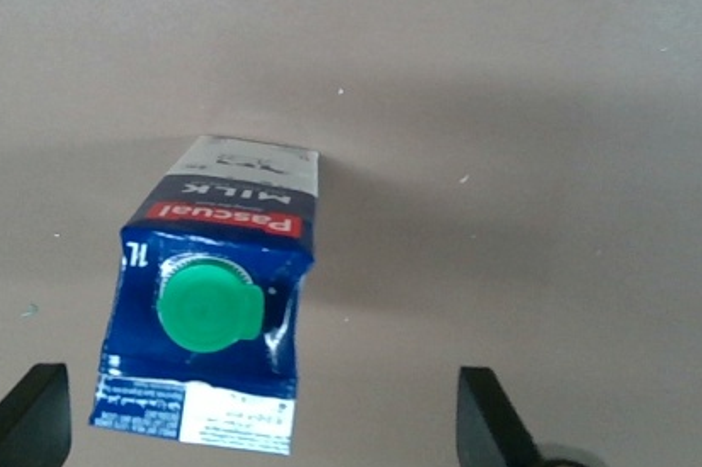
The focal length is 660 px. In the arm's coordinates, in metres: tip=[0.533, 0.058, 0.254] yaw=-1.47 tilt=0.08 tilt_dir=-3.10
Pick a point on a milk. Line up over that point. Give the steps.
Milk: pixel (211, 311)
Spot straight below the gripper: (276, 304)
Error right in the picture ~ -0.022 m
Error up in the picture ~ 0.000 m
Picture right, in the arm's axes = (cos(yaw), sin(yaw)) = (cos(-1.47), sin(-1.47)) = (0.101, -0.995)
Picture up, in the arm's axes = (-sin(yaw), cos(yaw)) = (0.995, 0.101)
Move = error right * picture right + error up * picture up = -0.022 * (0.101, -0.995) + 0.000 * (0.995, 0.101) = (-0.002, 0.022) m
New position = tip + move = (0.533, 0.058) + (-0.002, 0.022) = (0.531, 0.080) m
Length of the move = sqrt((-0.002)**2 + 0.022**2) = 0.022 m
Already lined up (within 0.02 m)? 0.022 >= 0.02, so no
